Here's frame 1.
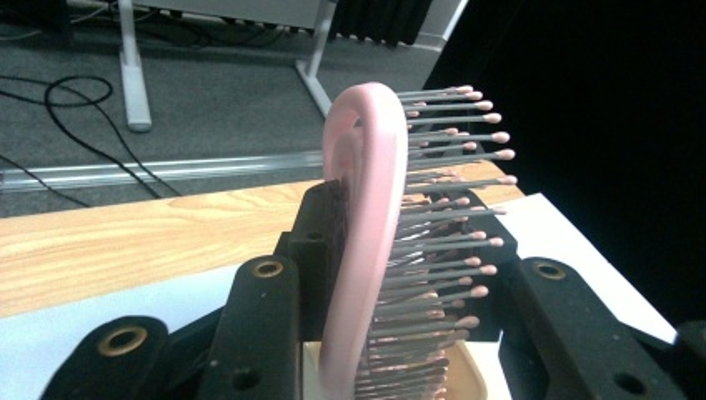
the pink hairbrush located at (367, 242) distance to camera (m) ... 0.060
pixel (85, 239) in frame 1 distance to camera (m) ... 0.288
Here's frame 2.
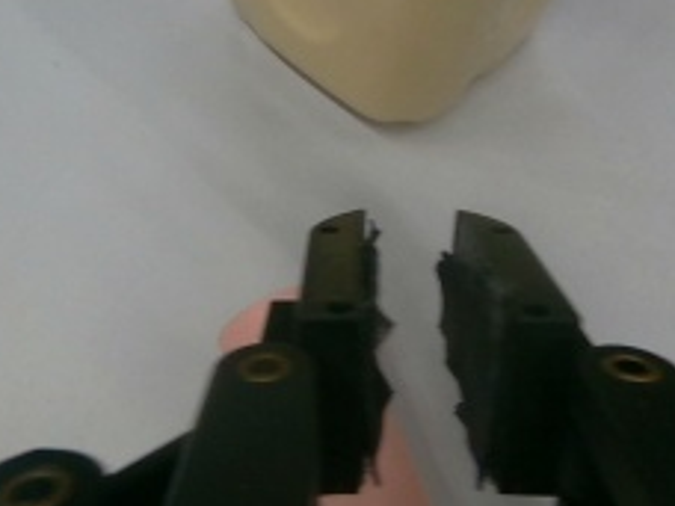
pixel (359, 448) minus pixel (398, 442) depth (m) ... -0.067
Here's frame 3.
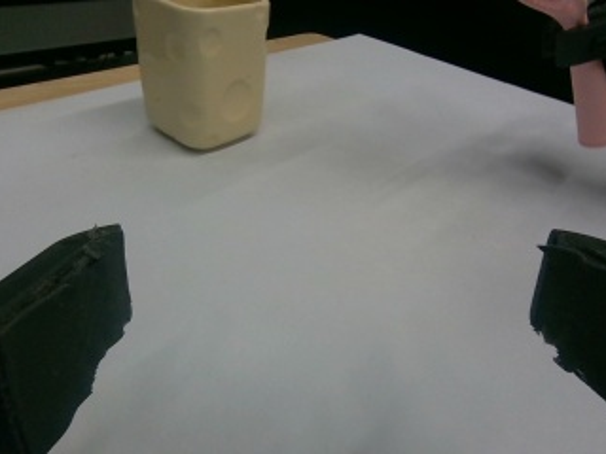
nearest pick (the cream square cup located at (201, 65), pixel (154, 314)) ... pixel (154, 314)
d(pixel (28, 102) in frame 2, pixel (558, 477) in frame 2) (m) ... 0.171
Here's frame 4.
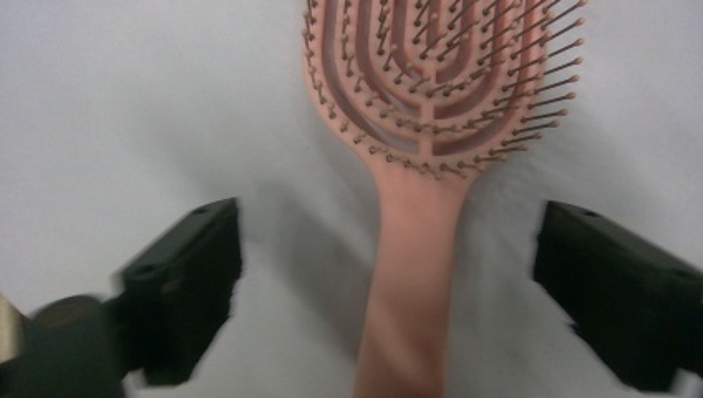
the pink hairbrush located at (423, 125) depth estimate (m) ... 0.095
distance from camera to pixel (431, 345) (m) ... 0.096
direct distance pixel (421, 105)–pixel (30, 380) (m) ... 0.092
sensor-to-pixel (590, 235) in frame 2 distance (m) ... 0.181
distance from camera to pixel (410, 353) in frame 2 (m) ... 0.162
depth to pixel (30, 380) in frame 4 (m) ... 0.046
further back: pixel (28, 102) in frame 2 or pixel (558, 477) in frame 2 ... pixel (28, 102) in frame 2
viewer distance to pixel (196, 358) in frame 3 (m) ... 0.194
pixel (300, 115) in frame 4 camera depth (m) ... 0.112
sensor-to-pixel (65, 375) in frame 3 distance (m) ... 0.068
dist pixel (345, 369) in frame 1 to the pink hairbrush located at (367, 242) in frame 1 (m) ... 0.025
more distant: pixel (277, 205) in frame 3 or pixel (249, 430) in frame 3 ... pixel (277, 205) in frame 3
